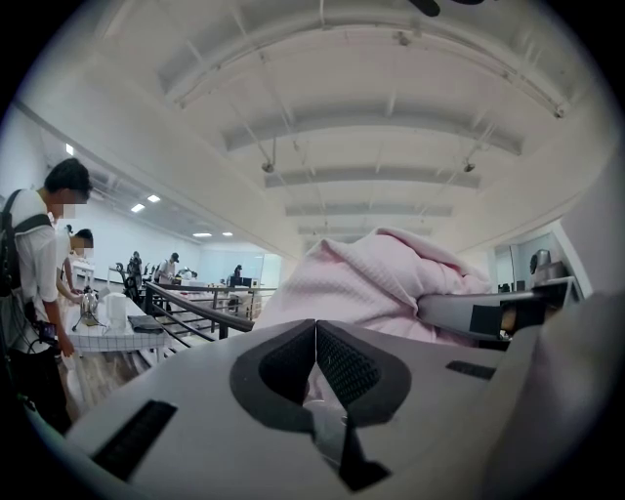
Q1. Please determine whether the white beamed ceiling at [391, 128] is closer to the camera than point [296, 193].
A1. yes

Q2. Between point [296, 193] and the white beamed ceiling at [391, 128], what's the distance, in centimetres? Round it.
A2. 290 centimetres

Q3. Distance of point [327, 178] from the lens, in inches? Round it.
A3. 126 inches

